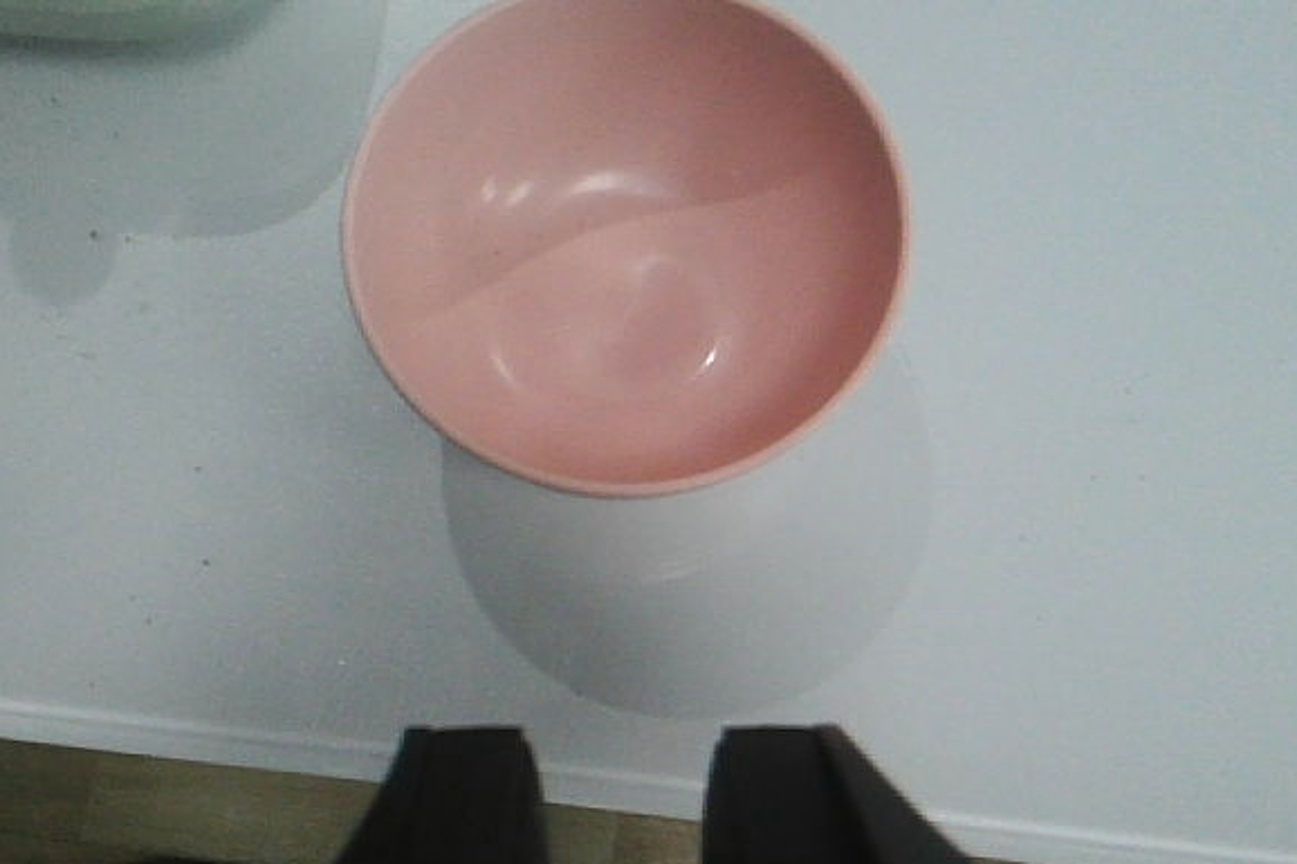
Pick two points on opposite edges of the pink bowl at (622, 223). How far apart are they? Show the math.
Actual size ~ 13.3 cm
Edge pixels: (344, 246), (903, 246)
Size in pixels = 903 - 344 = 559 px
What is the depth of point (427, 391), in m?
0.265
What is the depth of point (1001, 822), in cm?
28.5
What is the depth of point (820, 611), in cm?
30.0
